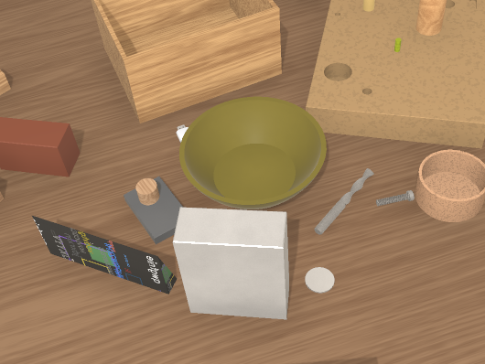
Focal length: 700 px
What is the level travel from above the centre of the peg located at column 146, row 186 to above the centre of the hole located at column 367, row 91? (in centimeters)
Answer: 23
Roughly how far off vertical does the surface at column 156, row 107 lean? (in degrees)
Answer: 0
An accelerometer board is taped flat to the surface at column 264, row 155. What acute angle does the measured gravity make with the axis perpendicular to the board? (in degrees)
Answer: 0
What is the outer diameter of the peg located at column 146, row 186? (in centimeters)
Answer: 2
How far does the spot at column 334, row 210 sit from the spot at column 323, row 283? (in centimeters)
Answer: 7
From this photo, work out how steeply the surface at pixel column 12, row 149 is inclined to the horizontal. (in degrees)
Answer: 90
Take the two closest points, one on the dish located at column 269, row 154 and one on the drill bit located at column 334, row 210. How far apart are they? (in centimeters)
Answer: 3
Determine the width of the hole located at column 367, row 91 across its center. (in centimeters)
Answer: 1
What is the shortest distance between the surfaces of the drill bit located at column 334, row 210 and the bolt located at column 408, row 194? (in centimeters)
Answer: 2
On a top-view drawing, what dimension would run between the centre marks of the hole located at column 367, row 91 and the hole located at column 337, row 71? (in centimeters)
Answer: 4
